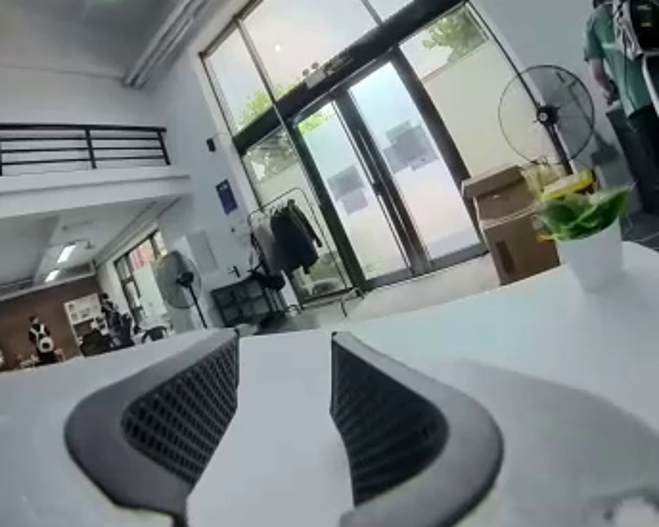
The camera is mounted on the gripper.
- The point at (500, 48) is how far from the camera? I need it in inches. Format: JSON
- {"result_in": 85.2}
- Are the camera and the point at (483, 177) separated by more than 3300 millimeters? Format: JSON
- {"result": false}
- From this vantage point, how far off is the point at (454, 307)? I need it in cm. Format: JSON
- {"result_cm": 59.3}
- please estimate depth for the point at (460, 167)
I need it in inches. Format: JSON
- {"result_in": 109.4}
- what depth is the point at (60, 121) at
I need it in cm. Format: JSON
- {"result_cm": 270.2}
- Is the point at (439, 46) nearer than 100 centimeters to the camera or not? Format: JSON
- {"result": false}
